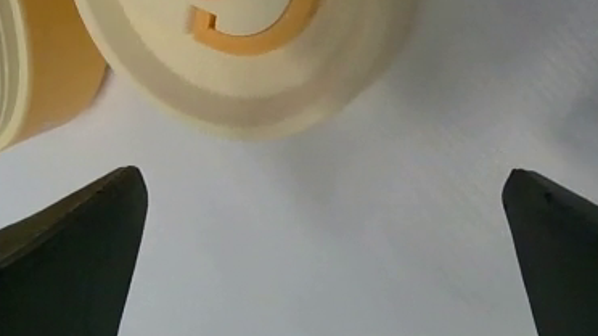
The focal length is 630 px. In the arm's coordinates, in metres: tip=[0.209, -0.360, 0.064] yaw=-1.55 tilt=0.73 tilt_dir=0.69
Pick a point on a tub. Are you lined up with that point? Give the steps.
Tub: at (0, 23)
Going straight down, the gripper lands at: (410, 129)
Gap right in the picture ≈ -0.130 m
Gap up in the picture ≈ 0.026 m
Picture right, in the arm's axes = (cos(yaw), sin(yaw)) = (cos(-1.55), sin(-1.55)) = (0.021, -1.000)
Picture up, in the arm's axes = (-sin(yaw), cos(yaw)) = (1.000, 0.021)
Move = gap right * picture right + gap up * picture up = -0.130 * (0.021, -1.000) + 0.026 * (1.000, 0.021) = (0.023, 0.131) m
Target = tip + move = (0.209, -0.360) + (0.023, 0.131) = (0.232, -0.229) m
Distance to move = sqrt(0.023^2 + 0.131^2) = 0.133 m
Lined up (within 0.02 m)? 0.133 >= 0.02, so no
